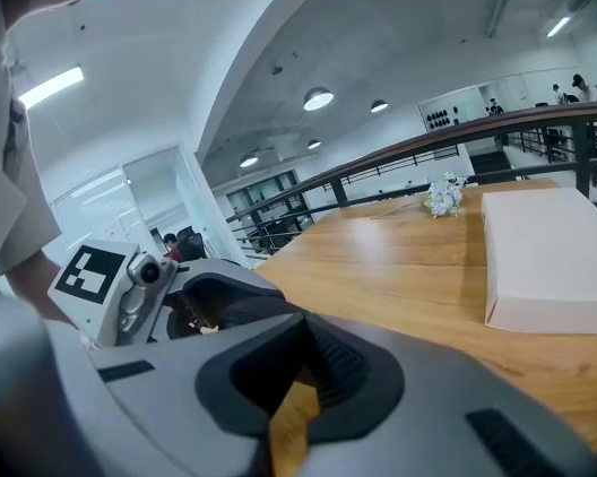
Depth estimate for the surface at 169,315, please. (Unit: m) 0.115 m
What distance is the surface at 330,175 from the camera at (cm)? 96.6 cm
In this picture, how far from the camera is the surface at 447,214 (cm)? 36.9 cm
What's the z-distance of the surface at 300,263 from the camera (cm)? 52.9 cm
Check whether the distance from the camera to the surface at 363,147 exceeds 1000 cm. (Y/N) N
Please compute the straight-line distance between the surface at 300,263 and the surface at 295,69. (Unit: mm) 3581 mm
